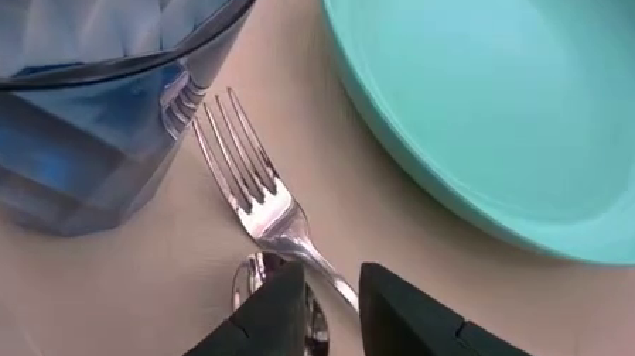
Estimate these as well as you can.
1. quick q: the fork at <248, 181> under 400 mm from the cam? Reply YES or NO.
YES
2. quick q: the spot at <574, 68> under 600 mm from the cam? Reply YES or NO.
YES
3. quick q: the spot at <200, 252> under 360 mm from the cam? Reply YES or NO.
YES
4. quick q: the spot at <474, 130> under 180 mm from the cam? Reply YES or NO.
NO
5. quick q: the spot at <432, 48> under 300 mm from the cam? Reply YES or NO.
YES
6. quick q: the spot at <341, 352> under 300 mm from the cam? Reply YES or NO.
YES
